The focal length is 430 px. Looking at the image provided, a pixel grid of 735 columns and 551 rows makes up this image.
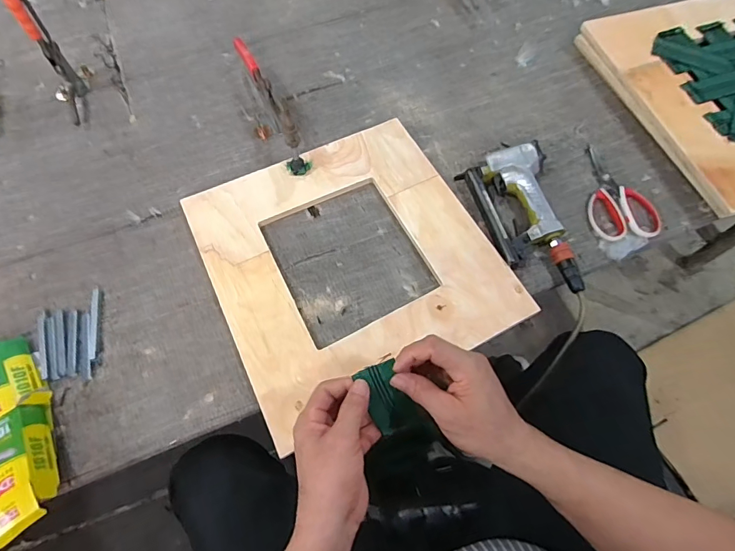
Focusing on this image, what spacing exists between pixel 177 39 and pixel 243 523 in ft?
3.00

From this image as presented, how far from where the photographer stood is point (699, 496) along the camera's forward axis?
997 mm

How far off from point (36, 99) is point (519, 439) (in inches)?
40.61

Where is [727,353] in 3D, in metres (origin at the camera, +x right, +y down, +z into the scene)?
(0.888, 0.194, 1.095)

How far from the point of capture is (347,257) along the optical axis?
670 millimetres

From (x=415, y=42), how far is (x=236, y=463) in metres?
0.85

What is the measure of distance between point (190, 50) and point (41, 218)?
1.459 ft

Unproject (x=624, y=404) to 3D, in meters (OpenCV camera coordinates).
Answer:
(0.336, 0.169, 0.575)

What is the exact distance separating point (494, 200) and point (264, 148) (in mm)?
411

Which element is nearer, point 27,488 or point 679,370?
point 27,488

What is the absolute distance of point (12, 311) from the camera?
2.076 ft

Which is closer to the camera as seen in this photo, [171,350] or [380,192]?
[171,350]

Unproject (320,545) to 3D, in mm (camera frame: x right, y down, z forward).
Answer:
(-40, 227, 360)

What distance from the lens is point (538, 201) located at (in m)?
0.68

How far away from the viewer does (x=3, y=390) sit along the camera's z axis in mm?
558

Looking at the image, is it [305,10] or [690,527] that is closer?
[690,527]

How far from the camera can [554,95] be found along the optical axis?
79.7 cm

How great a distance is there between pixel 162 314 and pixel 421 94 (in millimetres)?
604

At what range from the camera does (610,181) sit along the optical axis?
0.71 meters

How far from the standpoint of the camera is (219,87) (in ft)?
2.72

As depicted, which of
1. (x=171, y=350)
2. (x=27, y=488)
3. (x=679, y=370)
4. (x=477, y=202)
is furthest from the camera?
(x=679, y=370)

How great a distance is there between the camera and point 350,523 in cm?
38.0

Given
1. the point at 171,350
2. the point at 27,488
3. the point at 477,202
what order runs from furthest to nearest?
1. the point at 477,202
2. the point at 171,350
3. the point at 27,488
